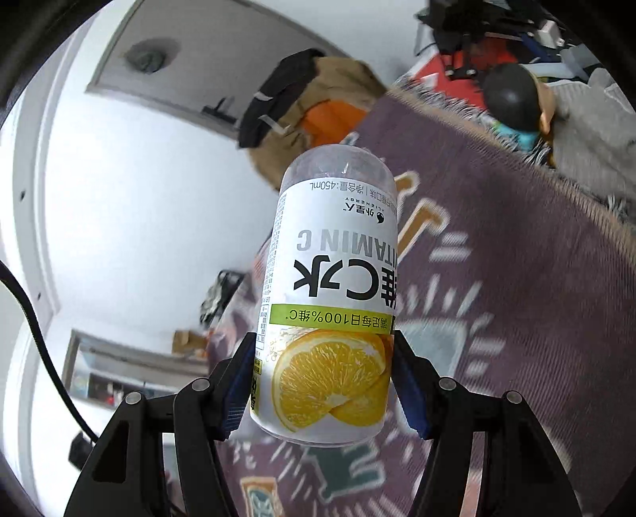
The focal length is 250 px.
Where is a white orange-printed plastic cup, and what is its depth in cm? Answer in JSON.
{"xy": [329, 302], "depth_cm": 8.7}
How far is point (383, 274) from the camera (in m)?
0.096
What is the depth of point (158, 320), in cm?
213.7
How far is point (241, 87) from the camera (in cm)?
107.4
